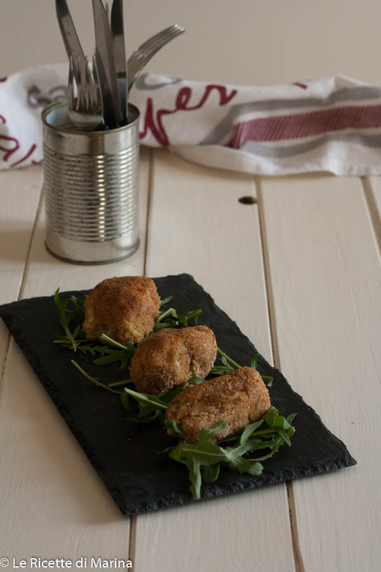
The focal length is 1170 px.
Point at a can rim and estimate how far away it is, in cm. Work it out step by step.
Location: (83, 131)
Opposite edges: (41, 117), (138, 121)
Apparent span = √((138 - 41)² + (121 - 117)²) = 97 px
True span ≈ 7.3 cm
Depth = focal length × true span / apparent span = 1170 × 7.3 / 97 = 88.1 cm
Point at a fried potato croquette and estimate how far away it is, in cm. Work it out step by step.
Location: (220, 404)
Opposite edges: (167, 418), (266, 389)
Apparent span = √((266 - 167)² + (418 - 389)²) = 103 px
True span ≈ 6.1 cm
Depth = focal length × true span / apparent span = 1170 × 6.1 / 103 = 69.3 cm
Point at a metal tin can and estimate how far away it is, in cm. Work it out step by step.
Location: (90, 189)
Opposite edges: (63, 101), (95, 264)
Apparent span = √((95 - 63)² + (264 - 101)²) = 166 px
True span ≈ 12.5 cm
Depth = focal length × true span / apparent span = 1170 × 12.5 / 166 = 88.1 cm
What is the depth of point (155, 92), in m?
1.084
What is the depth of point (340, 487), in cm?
69.0
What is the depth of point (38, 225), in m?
0.970
